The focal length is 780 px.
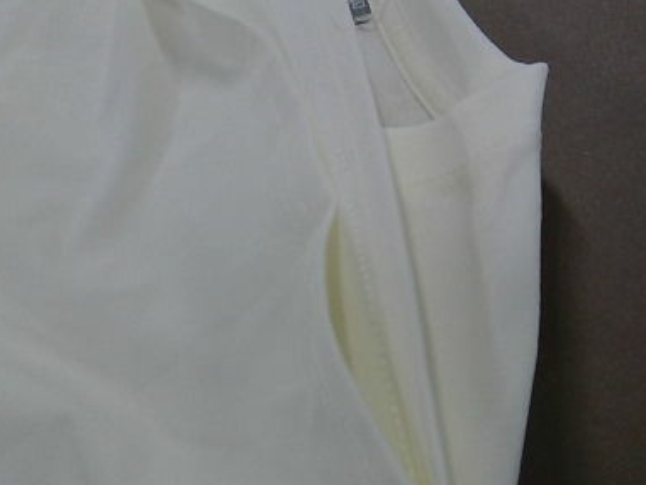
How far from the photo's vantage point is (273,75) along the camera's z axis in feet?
0.933

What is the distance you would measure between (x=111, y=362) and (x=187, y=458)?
0.164 ft

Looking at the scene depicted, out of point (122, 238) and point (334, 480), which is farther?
point (122, 238)

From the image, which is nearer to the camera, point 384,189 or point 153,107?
point 384,189

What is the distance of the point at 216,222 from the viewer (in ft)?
0.927

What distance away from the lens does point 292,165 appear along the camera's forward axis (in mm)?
269

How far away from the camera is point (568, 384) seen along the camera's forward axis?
0.222 meters

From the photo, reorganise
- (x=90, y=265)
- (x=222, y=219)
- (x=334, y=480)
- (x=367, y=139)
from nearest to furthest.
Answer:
1. (x=334, y=480)
2. (x=367, y=139)
3. (x=222, y=219)
4. (x=90, y=265)

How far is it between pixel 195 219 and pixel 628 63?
15.7cm

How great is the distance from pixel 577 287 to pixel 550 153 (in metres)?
0.044

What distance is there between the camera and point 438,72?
261 mm

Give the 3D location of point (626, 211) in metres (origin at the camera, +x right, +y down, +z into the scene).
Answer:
(0.091, -0.009, 0.228)

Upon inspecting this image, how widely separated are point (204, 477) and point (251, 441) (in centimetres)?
1.9

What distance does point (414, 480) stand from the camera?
204 millimetres

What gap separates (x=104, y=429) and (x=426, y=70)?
164 mm

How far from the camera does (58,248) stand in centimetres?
31.2

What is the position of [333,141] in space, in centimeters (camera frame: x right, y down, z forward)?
(0.3, -3.3, 25.8)

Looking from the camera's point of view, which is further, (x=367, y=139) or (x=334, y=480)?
(x=367, y=139)

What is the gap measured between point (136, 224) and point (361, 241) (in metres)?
0.103

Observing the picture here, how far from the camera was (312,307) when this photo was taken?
24.7 centimetres

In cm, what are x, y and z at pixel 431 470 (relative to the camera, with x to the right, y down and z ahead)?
(2.8, 5.9, 20.1)

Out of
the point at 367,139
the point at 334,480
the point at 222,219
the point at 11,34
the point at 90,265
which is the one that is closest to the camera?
the point at 334,480

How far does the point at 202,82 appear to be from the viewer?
0.303m
